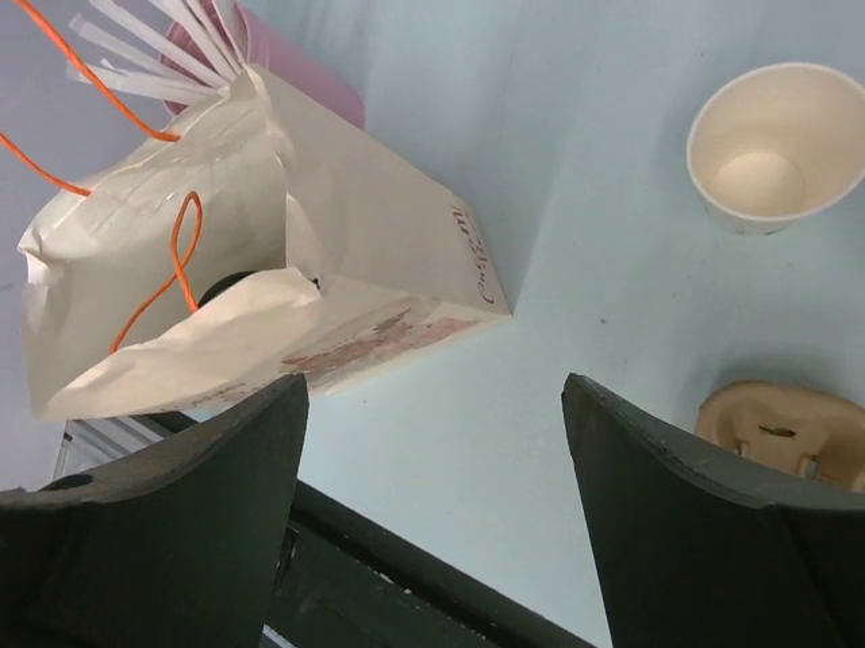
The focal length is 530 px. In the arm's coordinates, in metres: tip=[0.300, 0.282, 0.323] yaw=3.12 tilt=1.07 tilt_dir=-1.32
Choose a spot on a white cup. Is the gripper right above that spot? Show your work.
White cup: at (776, 142)
Spot straight below the gripper: (611, 386)
Offset right in the picture ~ 0.121 m
Offset up in the picture ~ 0.164 m
Picture right, in the arm's axes = (cos(yaw), sin(yaw)) = (cos(3.12), sin(3.12)) = (-1.000, 0.022)
Picture up, in the arm's axes = (-sin(yaw), cos(yaw)) = (-0.022, -1.000)
Move = offset right * picture right + offset up * picture up = 0.121 * (-1.000, 0.022) + 0.164 * (-0.022, -1.000) = (-0.125, -0.161) m
New position = tip + move = (0.300, 0.282) + (-0.125, -0.161) = (0.175, 0.121) m
Distance to move = sqrt((-0.125)**2 + (-0.161)**2) = 0.204 m
Lined up (within 0.02 m)? 0.204 >= 0.02, so no
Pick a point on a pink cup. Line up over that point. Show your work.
Pink cup: at (265, 47)
Spot straight below the gripper: (611, 386)
Offset right in the picture ~ -0.222 m
Offset up in the picture ~ 0.264 m
Picture right, in the arm's axes = (cos(yaw), sin(yaw)) = (cos(3.12), sin(3.12)) = (-1.000, 0.022)
Picture up, in the arm's axes = (-sin(yaw), cos(yaw)) = (-0.022, -1.000)
Move = offset right * picture right + offset up * picture up = -0.222 * (-1.000, 0.022) + 0.264 * (-0.022, -1.000) = (0.216, -0.269) m
New position = tip + move = (0.300, 0.282) + (0.216, -0.269) = (0.516, 0.013) m
Distance to move = sqrt(0.216**2 + (-0.269)**2) = 0.345 m
Lined up before the move (within 0.02 m)? 0.345 >= 0.02, so no
